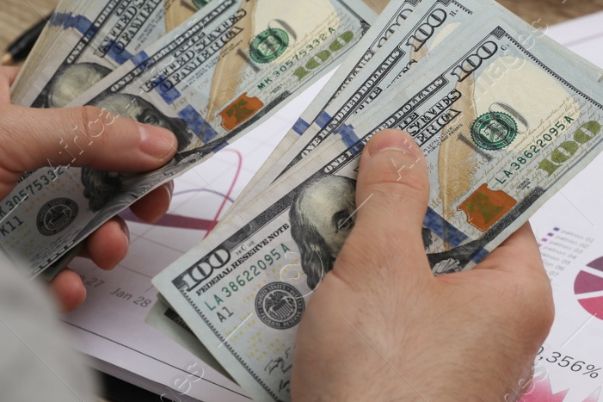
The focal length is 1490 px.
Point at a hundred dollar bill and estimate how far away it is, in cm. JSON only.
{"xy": [470, 171], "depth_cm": 46.6}
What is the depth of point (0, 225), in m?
0.475
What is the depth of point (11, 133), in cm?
45.5
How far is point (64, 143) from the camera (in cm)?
45.6
